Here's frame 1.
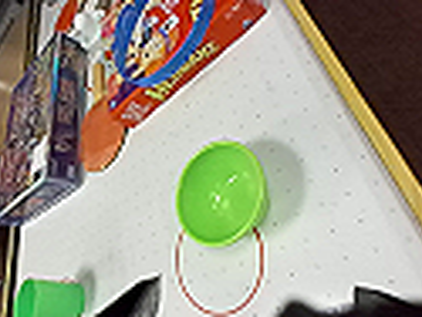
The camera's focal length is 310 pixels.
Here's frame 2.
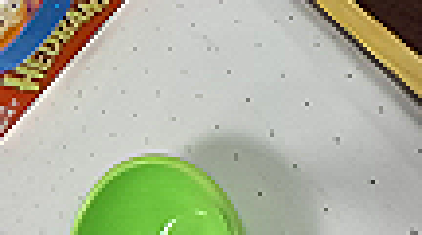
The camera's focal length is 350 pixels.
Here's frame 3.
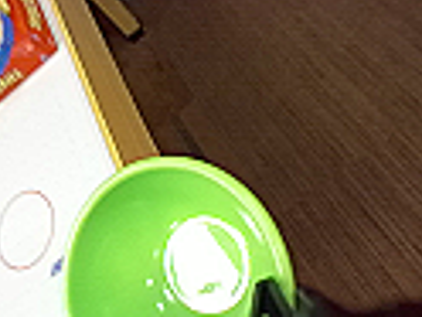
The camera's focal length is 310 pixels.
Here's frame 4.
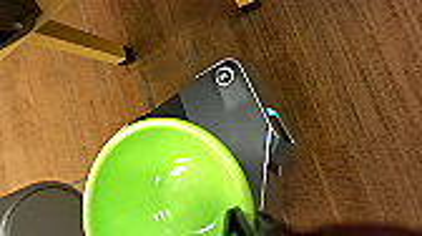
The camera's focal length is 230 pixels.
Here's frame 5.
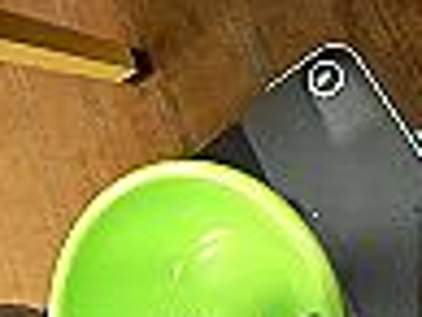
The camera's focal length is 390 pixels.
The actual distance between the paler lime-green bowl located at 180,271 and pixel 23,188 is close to 1.61 m.
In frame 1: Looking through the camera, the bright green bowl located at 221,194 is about 0.36 m away.
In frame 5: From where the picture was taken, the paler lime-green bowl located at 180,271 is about 0.17 m away.
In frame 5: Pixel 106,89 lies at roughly 1.31 m from the camera.
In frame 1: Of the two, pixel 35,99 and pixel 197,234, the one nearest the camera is pixel 197,234.
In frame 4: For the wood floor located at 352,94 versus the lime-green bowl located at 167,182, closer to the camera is the lime-green bowl.
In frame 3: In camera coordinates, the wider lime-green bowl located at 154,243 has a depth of 0.21 m.
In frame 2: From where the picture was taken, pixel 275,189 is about 0.20 m away.
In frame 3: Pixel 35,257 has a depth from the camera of 0.47 m.
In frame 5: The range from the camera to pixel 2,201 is 1.72 m.
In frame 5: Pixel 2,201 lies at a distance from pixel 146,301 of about 1.75 m.
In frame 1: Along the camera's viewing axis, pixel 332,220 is 0.28 m out.
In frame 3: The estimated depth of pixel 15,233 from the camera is 0.50 m.
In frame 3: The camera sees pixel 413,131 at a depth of 0.97 m.
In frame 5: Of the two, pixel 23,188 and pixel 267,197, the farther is pixel 23,188.
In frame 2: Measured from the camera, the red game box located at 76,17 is 0.30 m away.
